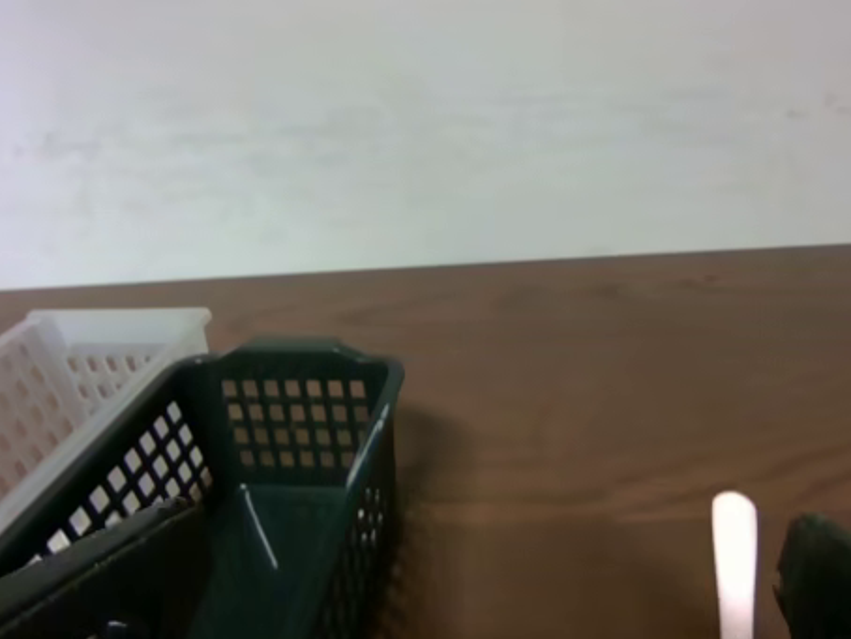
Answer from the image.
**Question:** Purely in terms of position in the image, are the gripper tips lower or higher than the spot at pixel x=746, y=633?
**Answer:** In the image, the gripper tips appear higher than the spot at pixel x=746, y=633.

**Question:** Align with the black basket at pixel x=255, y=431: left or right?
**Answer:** I'm going with left.

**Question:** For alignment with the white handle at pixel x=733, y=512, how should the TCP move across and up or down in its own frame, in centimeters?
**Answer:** In the end effector's frame, pointing the fingers straight at the white handle at pixel x=733, y=512 calls for a shift of 12.8 centimeters right and 14.8 centimeters down.

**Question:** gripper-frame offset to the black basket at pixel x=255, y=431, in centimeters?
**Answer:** The gripper should go 13.1 centimeters left, 11.9 centimeters down and 21.2 centimeters forward.

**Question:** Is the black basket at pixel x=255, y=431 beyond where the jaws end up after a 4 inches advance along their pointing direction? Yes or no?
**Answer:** yes

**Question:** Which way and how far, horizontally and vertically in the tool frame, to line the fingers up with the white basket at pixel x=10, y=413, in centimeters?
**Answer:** Go 28.3 centimeters left and 11.9 centimeters down.

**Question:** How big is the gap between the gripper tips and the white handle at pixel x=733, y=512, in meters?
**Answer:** About 0.267 meters.

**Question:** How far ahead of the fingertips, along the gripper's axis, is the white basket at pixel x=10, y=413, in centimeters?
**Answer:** 22.8 centimeters from the fingertips.

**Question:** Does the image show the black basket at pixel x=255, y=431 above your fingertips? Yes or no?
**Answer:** Yes.

